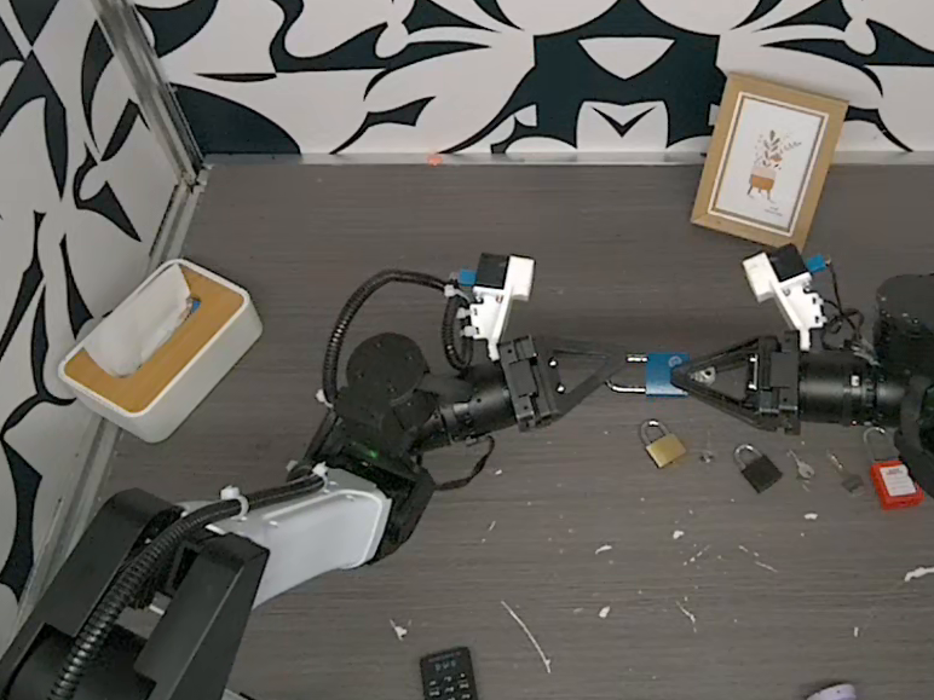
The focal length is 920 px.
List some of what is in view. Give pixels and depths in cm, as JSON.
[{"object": "brass padlock", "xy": [667, 450], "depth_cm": 97.5}, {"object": "blue padlock", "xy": [666, 374], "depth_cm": 74.8}, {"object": "wooden picture frame", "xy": [770, 156], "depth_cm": 111.7}]
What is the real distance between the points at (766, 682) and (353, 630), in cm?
38.2
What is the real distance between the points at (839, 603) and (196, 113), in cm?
99.3
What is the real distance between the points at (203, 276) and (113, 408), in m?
0.173
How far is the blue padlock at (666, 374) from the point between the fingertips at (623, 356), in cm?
3.9
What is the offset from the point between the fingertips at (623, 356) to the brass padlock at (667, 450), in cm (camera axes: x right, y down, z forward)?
5.6, 12.3, 21.3
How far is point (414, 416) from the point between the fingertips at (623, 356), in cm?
18.3
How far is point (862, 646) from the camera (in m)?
0.847
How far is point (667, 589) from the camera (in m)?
0.880
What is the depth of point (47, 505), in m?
0.960
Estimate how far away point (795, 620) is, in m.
0.859
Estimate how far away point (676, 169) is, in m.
1.267
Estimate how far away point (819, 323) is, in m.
0.738
